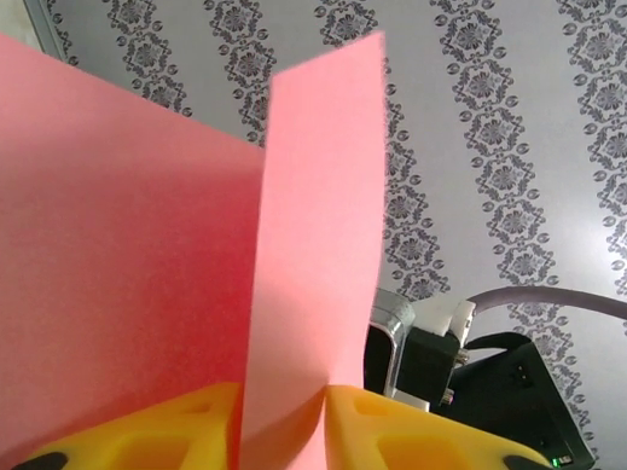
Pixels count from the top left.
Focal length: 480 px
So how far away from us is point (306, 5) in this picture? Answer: It's roughly 58.6 cm from the lens.
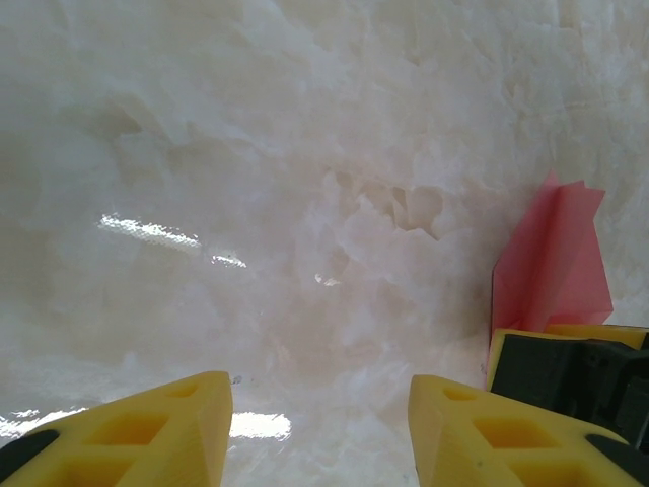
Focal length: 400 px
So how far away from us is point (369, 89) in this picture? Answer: It's roughly 19.2 cm from the lens.
